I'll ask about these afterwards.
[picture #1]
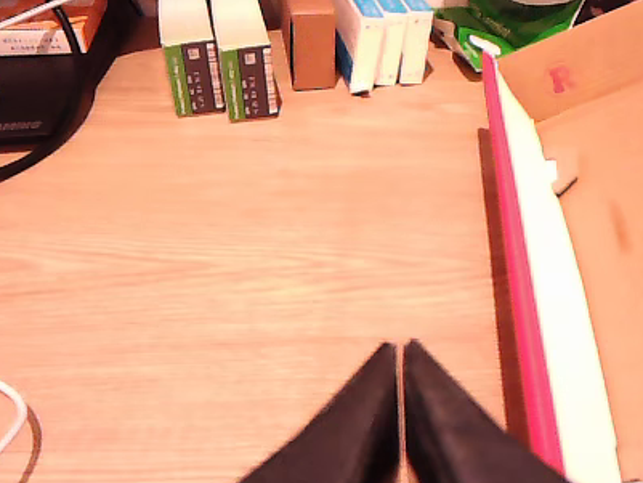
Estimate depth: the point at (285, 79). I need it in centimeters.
51.2
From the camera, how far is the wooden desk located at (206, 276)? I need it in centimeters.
34.3
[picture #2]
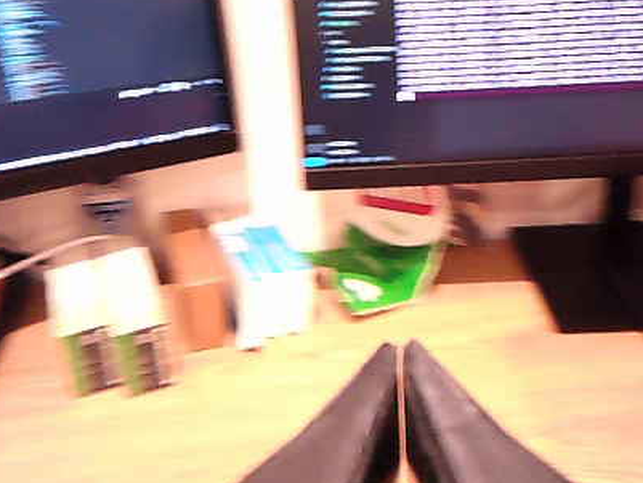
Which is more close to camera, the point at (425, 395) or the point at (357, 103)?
point at (425, 395)
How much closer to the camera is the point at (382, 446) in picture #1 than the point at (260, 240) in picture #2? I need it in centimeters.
49.3
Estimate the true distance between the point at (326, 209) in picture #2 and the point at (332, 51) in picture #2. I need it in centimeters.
18.3
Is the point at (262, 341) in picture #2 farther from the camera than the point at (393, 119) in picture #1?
Yes
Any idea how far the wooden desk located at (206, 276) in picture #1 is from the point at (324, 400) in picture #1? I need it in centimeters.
9.4
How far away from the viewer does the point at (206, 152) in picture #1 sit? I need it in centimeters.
43.5
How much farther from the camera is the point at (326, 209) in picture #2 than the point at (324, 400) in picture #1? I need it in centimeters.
36.5
